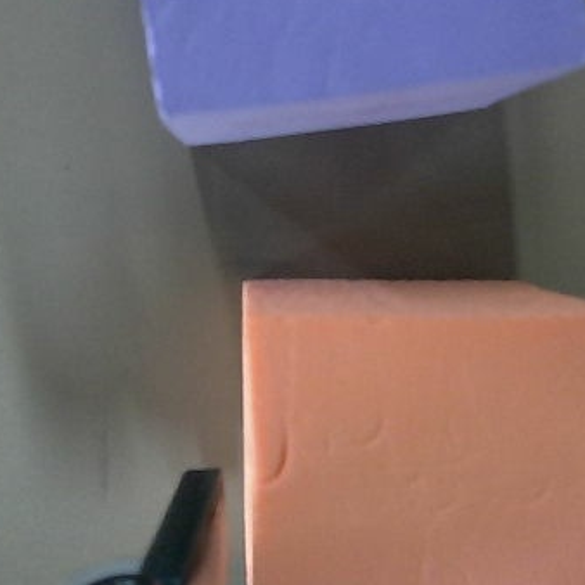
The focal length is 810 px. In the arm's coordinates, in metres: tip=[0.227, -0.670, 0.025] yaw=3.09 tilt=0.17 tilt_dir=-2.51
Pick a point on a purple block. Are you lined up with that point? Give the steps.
Purple block: at (353, 4)
Spot straight below the gripper: (408, 501)
Offset right in the picture ≈ -0.013 m
Offset up in the picture ≈ 0.083 m
Picture right, in the arm's axes = (cos(yaw), sin(yaw)) = (cos(3.09), sin(3.09)) = (-0.999, 0.052)
Picture up, in the arm's axes = (-sin(yaw), cos(yaw)) = (-0.052, -0.999)
Move = offset right × picture right + offset up × picture up = -0.013 × (-0.999, 0.052) + 0.083 × (-0.052, -0.999) = (0.009, -0.084) m
Goal = tip + move = (0.227, -0.670) + (0.009, -0.084) = (0.236, -0.754) m
Length of the move = √(0.009² + (-0.084)²) = 0.084 m
Lined up (within 0.02 m)? 0.084 ≥ 0.02, so no
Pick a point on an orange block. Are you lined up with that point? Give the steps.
Orange block: at (442, 501)
Spot straight below the gripper: (408, 501)
Offset right in the picture ≈ -0.002 m
Offset up in the picture ≈ 0.013 m
Picture right, in the arm's axes = (cos(yaw), sin(yaw)) = (cos(3.09), sin(3.09)) = (-0.999, 0.052)
Picture up, in the arm's axes = (-sin(yaw), cos(yaw)) = (-0.052, -0.999)
Move = offset right × picture right + offset up × picture up = -0.002 × (-0.999, 0.052) + 0.013 × (-0.052, -0.999) = (0.001, -0.013) m
Goal = tip + move = (0.227, -0.670) + (0.001, -0.013) = (0.228, -0.683) m
Length of the move = √(0.001² + (-0.013)²) = 0.013 m
Lined up (within 0.02 m)? 0.013 < 0.02, so yes
